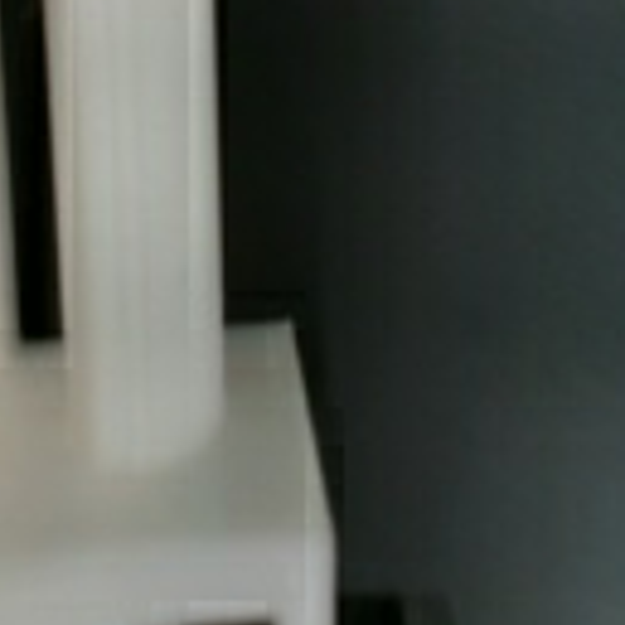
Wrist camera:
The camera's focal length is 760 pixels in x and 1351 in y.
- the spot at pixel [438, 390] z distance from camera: 9.8 cm
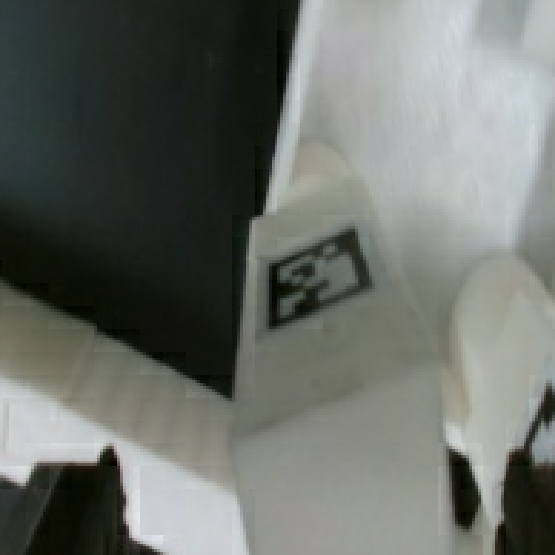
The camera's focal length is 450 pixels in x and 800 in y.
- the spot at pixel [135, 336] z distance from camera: 16.5 cm
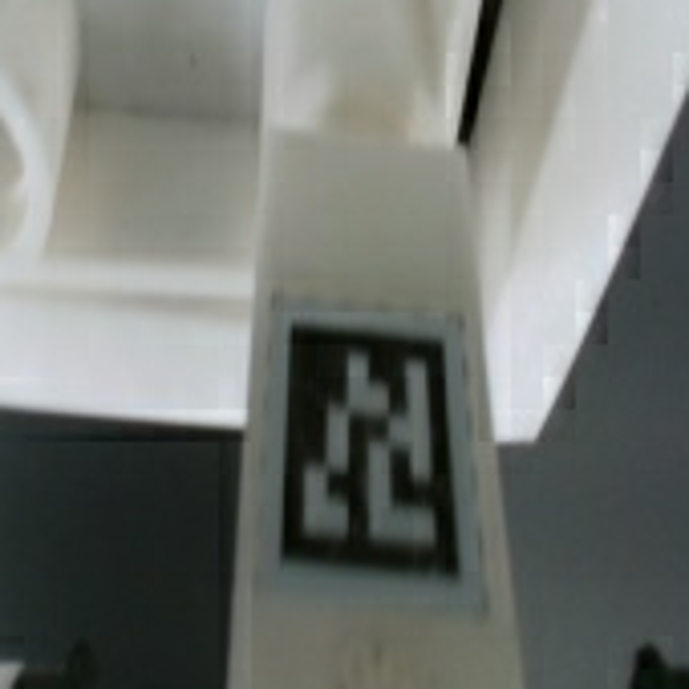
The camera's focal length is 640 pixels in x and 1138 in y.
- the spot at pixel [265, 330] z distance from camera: 8.5 cm
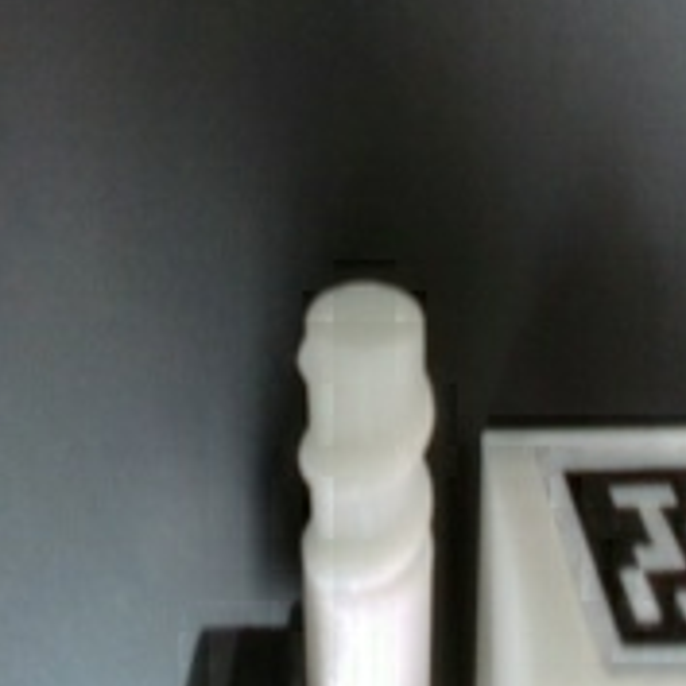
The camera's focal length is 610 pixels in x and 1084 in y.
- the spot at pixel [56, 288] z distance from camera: 8.7 cm
